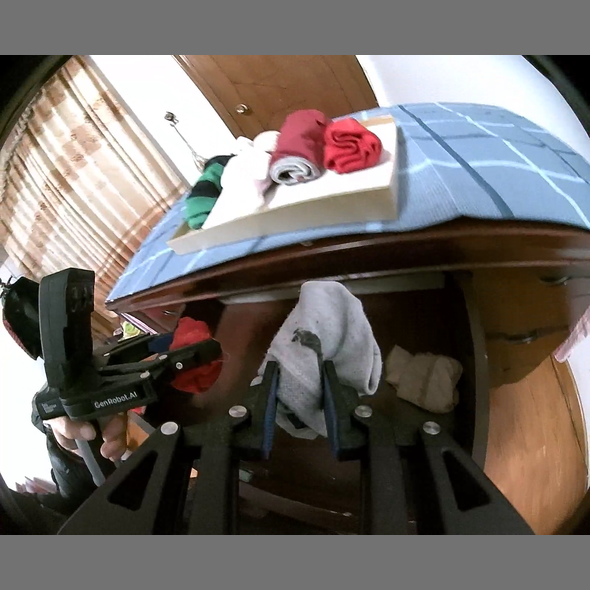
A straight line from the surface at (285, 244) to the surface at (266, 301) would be 21.8 centimeters long.
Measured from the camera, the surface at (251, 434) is 6.8 centimeters away.
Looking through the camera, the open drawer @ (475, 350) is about 13.6 centimeters away.
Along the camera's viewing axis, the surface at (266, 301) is 39.1 centimeters out.
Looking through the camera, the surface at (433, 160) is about 16.1 centimeters away.
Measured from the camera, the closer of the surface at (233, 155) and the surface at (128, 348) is the surface at (128, 348).
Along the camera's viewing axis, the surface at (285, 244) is 18.1 centimeters out.
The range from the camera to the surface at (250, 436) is 6.7 centimeters.
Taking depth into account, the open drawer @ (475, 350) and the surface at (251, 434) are 17.0 centimeters apart.
